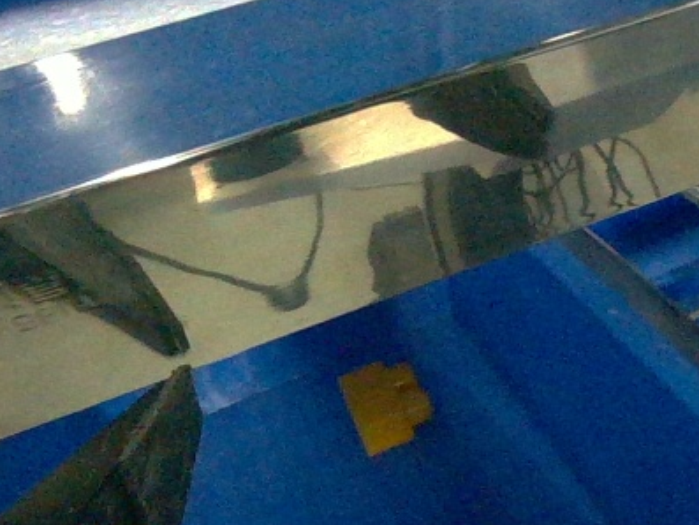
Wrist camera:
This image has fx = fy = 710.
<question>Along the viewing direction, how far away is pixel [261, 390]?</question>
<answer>0.631 m</answer>
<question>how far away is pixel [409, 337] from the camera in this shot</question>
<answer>0.638 m</answer>
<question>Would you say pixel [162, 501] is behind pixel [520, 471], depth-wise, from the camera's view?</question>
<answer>no</answer>
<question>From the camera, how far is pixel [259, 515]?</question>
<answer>0.530 m</answer>
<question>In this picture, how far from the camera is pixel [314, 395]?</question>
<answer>0.614 m</answer>
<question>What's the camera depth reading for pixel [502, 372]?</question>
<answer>0.560 m</answer>
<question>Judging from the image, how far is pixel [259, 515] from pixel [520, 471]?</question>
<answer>0.191 m</answer>
